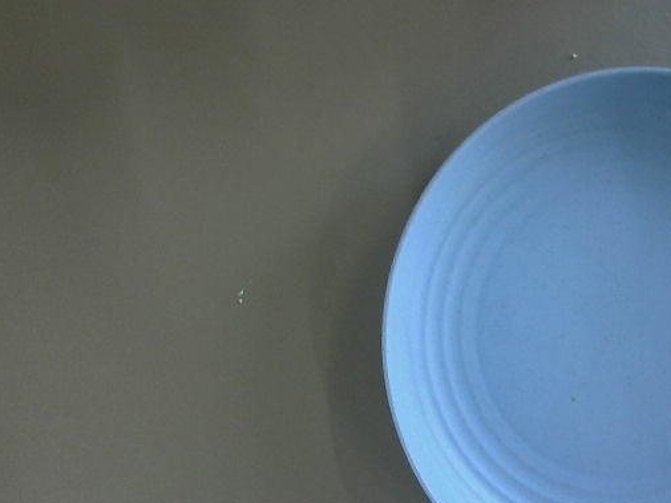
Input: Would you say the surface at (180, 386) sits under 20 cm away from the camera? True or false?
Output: false
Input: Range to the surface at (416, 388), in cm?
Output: 26.3 cm
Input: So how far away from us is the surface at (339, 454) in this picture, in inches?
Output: 10.9 in
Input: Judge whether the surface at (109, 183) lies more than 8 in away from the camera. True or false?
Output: true
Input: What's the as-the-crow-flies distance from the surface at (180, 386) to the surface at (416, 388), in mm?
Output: 103 mm
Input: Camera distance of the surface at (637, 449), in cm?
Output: 27.4 cm
